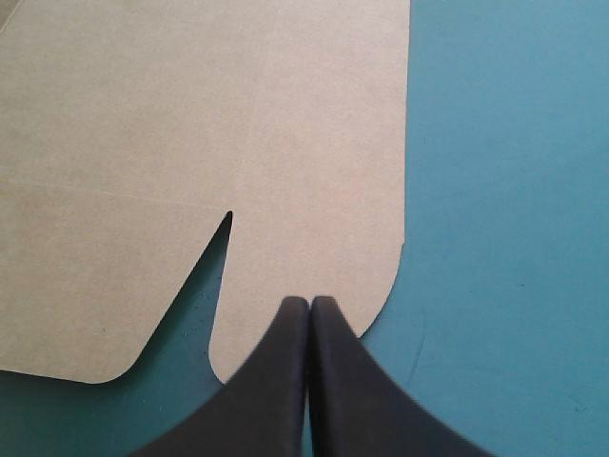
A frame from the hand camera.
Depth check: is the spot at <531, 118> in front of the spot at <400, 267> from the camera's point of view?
no
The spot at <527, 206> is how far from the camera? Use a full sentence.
Along the camera's viewing axis, the spot at <527, 206> is 28.3 cm out.
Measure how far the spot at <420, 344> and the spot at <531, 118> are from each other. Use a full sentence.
Measured in 3D, the distance from the spot at <420, 344> to the spot at <531, 118> is 17.4 cm.
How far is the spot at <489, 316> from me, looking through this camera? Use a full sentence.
The camera sees the spot at <489, 316> at a depth of 25.0 cm.
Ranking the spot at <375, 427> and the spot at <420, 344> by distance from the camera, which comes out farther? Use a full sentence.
Depth comparison of the spot at <375, 427> and the spot at <420, 344>: the farther is the spot at <420, 344>.
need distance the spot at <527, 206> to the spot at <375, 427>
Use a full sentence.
A straight line from the spot at <527, 206> to the spot at <375, 427> would be 25.2 cm long.
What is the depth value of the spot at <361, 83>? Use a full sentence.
The spot at <361, 83> appears at a camera distance of 32.5 cm.
